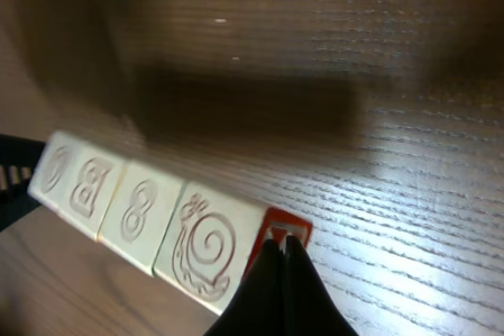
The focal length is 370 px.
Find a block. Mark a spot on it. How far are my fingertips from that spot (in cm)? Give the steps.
Where the fingertips would meet: pixel (272, 268), depth ≈ 9.5 cm
Block: pixel (133, 232), depth ≈ 12.3 cm
Ahead = object depth - fingertip depth = 12.3 - 9.5 = 2.8 cm
Right of the fingertips ≈ -4.7 cm
Down from the fingertips ≈ -0.2 cm
Total distance = √(ahead² + right² + down²) = √(2.8² + (-4.7)² + (-0.2)²) = 5.5 cm
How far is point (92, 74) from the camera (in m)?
0.206
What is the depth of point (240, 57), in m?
0.158
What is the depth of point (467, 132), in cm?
12.3
